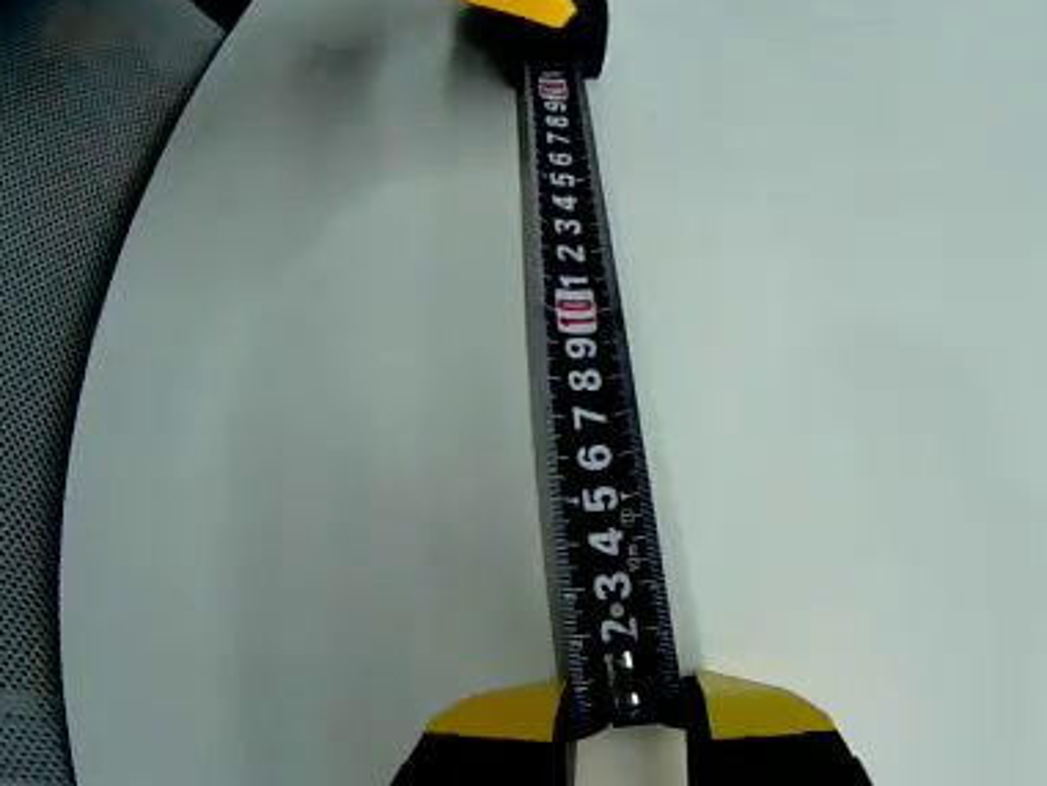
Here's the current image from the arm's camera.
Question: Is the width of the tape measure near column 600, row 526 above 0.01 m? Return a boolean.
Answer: True

